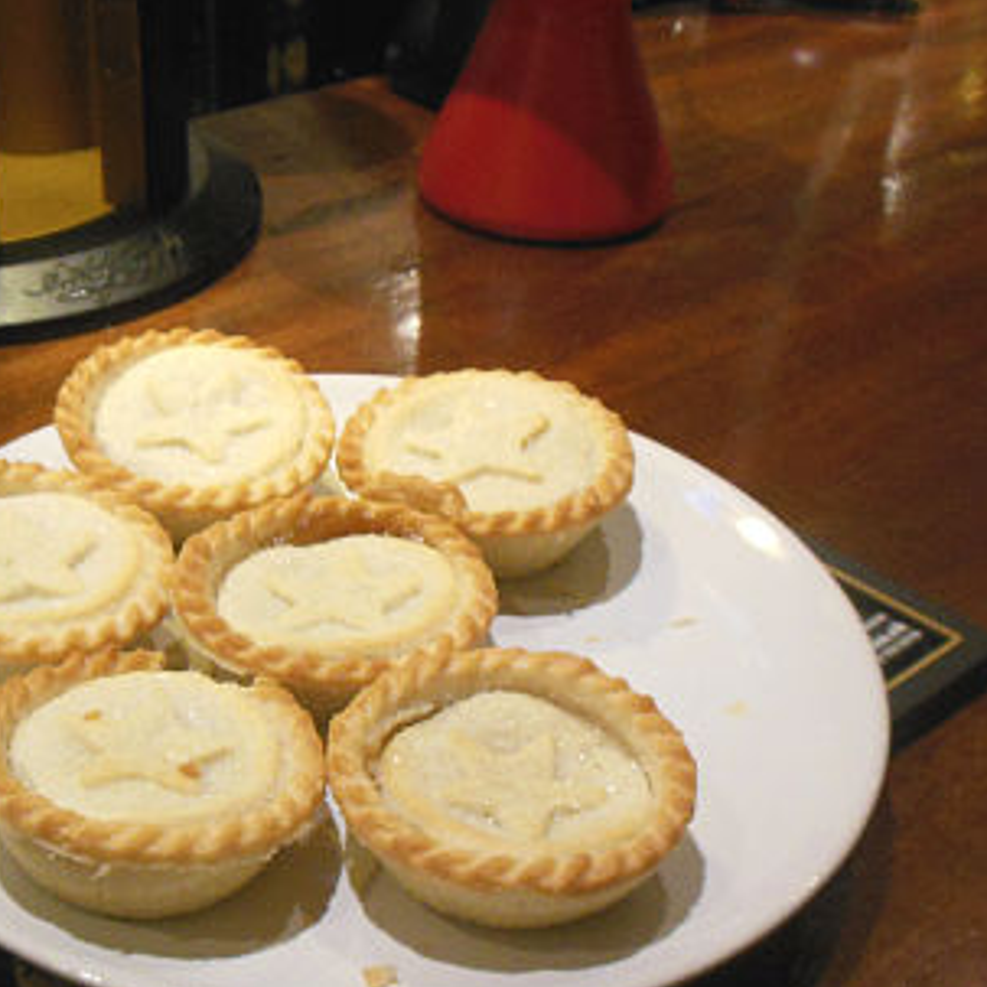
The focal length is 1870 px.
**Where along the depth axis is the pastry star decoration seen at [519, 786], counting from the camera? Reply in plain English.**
The camera is 39.8 cm from the pastry star decoration seen at [519, 786].

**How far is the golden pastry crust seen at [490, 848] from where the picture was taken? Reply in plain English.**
I'd estimate 37.6 cm.

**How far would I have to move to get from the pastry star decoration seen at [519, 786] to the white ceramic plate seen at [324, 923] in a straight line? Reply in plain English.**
Straight line: 5.1 cm.

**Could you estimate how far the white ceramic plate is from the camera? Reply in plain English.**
About 38.6 cm.

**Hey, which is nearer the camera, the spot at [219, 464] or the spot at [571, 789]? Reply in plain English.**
The spot at [571, 789] is closer to the camera.

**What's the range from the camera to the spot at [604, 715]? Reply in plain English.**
The depth is 41.6 cm.

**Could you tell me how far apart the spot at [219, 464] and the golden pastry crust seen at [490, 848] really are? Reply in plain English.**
Around 16.3 cm, point to point.

